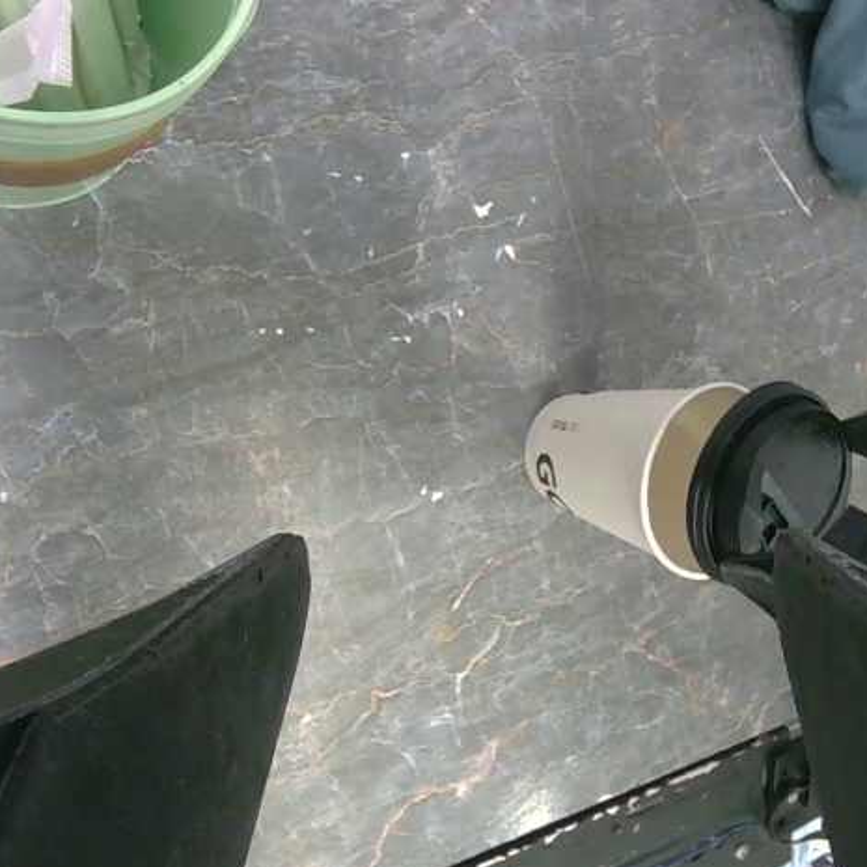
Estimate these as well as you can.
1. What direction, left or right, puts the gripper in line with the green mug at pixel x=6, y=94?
Confirmed: left.
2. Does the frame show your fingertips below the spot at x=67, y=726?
No.
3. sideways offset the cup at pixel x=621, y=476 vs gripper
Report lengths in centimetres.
Approximately 3.5 centimetres right.
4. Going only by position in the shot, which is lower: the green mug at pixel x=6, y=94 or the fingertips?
In the shot, the fingertips appear lower than the green mug at pixel x=6, y=94.
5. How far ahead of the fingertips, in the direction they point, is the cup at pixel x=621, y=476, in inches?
Around 5.2 inches to go.
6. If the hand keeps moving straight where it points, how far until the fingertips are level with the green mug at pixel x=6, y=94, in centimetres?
8.1 centimetres or so.
